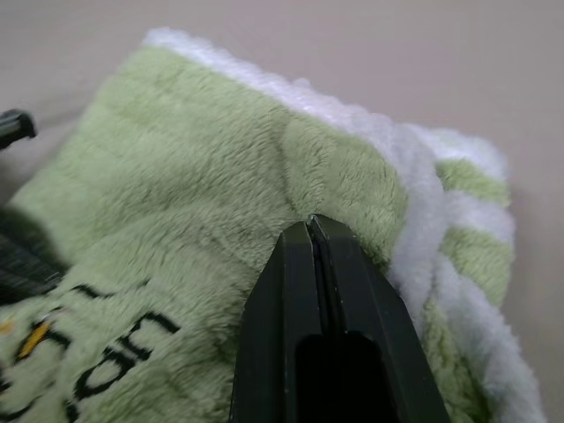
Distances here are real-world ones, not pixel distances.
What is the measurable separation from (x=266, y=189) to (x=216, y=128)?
0.025 meters

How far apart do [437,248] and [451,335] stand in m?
0.020

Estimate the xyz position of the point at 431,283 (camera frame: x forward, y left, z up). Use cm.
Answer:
(7.8, -3.5, -1.6)

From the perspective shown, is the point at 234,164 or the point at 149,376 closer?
the point at 149,376

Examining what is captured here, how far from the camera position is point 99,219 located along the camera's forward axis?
10.0 cm

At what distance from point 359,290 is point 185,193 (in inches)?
2.24

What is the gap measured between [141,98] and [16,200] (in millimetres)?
54

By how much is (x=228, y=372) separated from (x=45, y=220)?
0.247ft

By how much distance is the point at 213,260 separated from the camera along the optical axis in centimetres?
8.6

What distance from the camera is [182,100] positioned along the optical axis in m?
0.110

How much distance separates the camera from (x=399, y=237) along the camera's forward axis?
84 mm

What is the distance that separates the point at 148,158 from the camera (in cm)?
10.4

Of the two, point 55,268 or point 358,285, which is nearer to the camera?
point 358,285

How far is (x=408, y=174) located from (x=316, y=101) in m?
0.037

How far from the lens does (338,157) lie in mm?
98

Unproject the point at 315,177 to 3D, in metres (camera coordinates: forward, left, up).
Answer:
(0.097, -0.010, 0.009)

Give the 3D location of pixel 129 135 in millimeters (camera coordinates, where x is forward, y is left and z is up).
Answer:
(109, 47, 24)

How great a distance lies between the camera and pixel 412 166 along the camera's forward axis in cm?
9.5

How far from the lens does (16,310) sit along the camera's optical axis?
0.292 feet

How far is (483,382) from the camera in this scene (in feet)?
0.215
